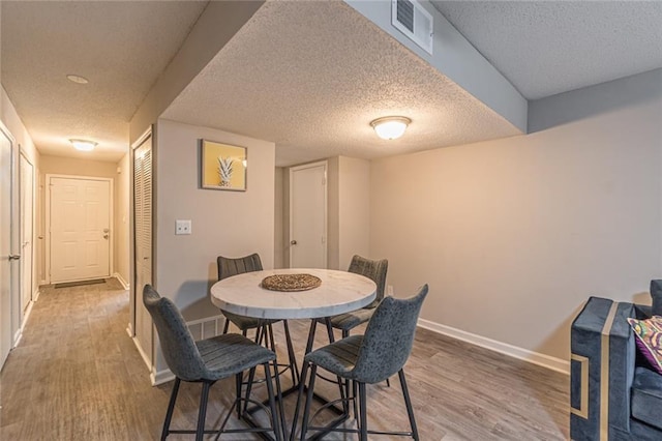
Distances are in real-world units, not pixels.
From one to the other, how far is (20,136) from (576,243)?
5590 millimetres

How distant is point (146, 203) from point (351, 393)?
7.49 ft

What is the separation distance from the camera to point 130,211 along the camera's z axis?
10.5 ft

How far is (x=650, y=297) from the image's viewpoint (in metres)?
2.15

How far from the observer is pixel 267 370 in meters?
1.57

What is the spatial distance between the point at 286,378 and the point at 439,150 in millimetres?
2745

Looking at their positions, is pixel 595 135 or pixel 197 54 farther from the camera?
pixel 595 135

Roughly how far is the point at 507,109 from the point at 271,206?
223 cm

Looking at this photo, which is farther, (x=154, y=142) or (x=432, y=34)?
(x=154, y=142)

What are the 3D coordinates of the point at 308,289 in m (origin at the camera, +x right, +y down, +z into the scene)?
(-0.14, 0.43, 1.86)

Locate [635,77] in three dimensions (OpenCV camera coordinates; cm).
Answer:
(224, -106, 221)

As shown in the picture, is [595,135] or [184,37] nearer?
[184,37]

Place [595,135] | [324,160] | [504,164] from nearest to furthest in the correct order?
1. [595,135]
2. [504,164]
3. [324,160]

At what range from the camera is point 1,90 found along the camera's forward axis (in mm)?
2408

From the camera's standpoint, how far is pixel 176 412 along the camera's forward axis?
6.39 feet

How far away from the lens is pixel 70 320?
366cm

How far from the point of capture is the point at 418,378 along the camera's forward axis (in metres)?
2.39

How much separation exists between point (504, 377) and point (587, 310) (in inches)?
33.3

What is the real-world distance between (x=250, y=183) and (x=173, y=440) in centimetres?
200

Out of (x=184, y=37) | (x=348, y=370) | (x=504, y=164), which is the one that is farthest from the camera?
(x=504, y=164)

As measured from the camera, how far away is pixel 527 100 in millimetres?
2703

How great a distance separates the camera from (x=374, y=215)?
407 cm

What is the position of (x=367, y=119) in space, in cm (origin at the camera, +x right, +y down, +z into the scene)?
(29, -81, 241)
